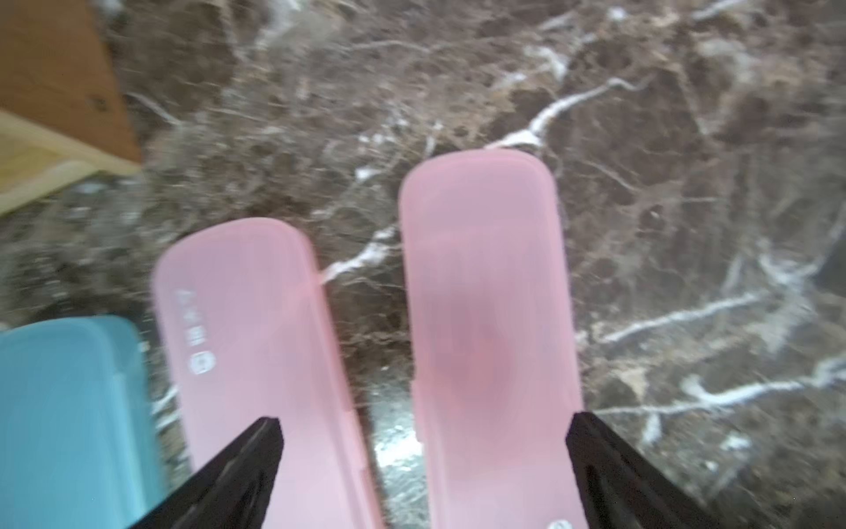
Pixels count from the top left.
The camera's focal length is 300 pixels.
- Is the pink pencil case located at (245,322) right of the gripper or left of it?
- left
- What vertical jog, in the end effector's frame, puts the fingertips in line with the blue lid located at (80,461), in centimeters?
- down by 5.1 centimeters
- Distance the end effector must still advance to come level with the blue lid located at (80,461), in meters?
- 0.022 meters
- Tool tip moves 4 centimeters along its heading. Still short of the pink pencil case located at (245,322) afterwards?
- yes
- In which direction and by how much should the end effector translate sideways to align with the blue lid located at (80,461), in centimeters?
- left by 16.0 centimeters
